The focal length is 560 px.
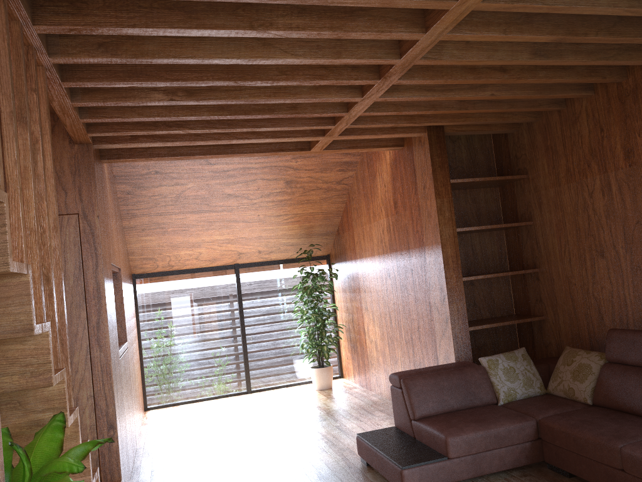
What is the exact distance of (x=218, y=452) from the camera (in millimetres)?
4386

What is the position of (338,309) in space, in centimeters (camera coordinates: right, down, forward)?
(10, 81, 693)

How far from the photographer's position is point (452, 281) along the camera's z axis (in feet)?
13.8

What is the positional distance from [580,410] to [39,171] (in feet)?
10.4

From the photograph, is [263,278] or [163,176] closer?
[163,176]

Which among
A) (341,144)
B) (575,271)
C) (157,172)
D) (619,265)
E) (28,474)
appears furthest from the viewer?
(157,172)

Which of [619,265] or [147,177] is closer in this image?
[619,265]

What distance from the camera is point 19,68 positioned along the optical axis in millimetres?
1941

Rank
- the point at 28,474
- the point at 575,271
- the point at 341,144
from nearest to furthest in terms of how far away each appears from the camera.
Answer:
1. the point at 28,474
2. the point at 575,271
3. the point at 341,144

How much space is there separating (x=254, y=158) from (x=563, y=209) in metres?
2.81

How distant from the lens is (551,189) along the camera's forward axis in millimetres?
4214

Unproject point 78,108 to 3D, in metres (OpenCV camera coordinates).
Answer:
(-1.37, -0.74, 3.02)

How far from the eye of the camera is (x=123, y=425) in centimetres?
383

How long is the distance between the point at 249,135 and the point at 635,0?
2409mm

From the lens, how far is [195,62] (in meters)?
2.48

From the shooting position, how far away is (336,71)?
2916mm

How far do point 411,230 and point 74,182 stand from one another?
102 inches

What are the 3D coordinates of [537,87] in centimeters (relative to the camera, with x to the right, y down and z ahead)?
(134, -101, 360)

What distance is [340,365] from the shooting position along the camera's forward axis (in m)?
6.98

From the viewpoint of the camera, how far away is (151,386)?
637 centimetres

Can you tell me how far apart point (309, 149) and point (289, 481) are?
8.03 ft

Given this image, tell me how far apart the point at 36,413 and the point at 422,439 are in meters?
2.31

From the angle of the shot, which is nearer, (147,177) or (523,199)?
(523,199)
